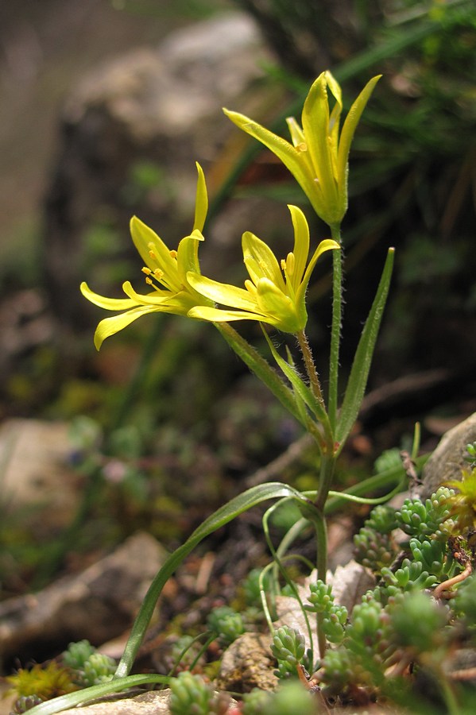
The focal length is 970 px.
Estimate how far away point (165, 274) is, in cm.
10.5
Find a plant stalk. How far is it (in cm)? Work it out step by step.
Location: (335, 324)
Endpoints: (332, 429), (338, 224)
Apparent size = √((338 − 332)² + (429 − 224)²) = 205 px
Physical size ≈ 2.2 cm
Depth = focal length × physical size ÷ apparent size = 970 × 2.2 ÷ 205 = 10.4 cm
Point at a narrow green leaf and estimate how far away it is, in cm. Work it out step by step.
Location: (363, 357)
Endpoints: (339, 451), (393, 249)
Apparent size = √((393 − 339)² + (451 − 249)²) = 209 px
Physical size ≈ 2.2 cm
Depth = focal length × physical size ÷ apparent size = 970 × 2.2 ÷ 209 = 10.2 cm
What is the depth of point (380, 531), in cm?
11.3
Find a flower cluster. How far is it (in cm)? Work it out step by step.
Location: (260, 260)
Endpoints: (98, 348), (377, 79)
Apparent size = √((377 − 98)² + (348 − 79)²) = 388 px
Physical size ≈ 4.1 cm
Depth = focal length × physical size ÷ apparent size = 970 × 4.1 ÷ 388 = 10.2 cm
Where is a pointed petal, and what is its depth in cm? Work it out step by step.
Location: (319, 137)
Endpoints: (318, 77), (327, 206)
Apparent size = √((327 − 318)² + (206 − 77)²) = 129 px
Physical size ≈ 1.4 cm
Depth = focal length × physical size ÷ apparent size = 970 × 1.4 ÷ 129 = 10.5 cm
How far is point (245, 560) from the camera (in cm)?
15.3
